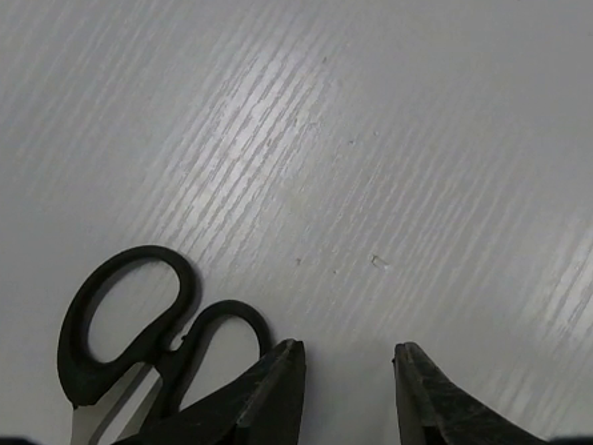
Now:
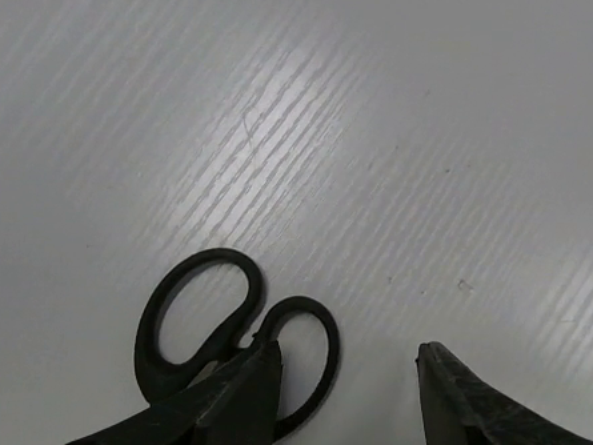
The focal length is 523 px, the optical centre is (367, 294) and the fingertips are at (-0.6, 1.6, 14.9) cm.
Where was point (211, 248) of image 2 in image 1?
[143, 245]
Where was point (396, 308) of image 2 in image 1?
[308, 290]
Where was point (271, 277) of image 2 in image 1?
[203, 277]
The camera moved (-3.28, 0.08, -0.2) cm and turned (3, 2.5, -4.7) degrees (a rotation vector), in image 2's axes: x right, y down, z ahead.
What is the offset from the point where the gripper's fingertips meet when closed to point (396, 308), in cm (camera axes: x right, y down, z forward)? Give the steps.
Same point in image 1: (308, 290)
Lens distortion: small
With the camera's turn undone = (308, 290) rotated by (-3, -2.5, 4.7) degrees = (284, 312)
Shift in x = 284 - 396 = -112 px
Pixels from centre = 284 - 367 = -83 px
Depth = (focal length * move right - pixels from centre * move ahead) / shift = (523 * (-3.28) - (-83) * (-0.2)) / (-112) = (-1715.44 - 16.6) / (-112) = -1732.04 / (-112) = 15.5 cm
Right of the camera = (x - centre x) * depth / focal length = (396 - 367) * 15.5 / 523 = 0.9 cm
Down from the camera = (y - centre y) * depth / focal length = (308 - 294) * 15.5 / 523 = 0.4 cm
From the fingertips = (right, down, depth) - fingertips = (0.9, 0.4, 15.5) - (-0.6, 1.6, 14.9) = (1.5, -1.2, 0.6) cm
Would the fingertips close on that exact spot? maybe
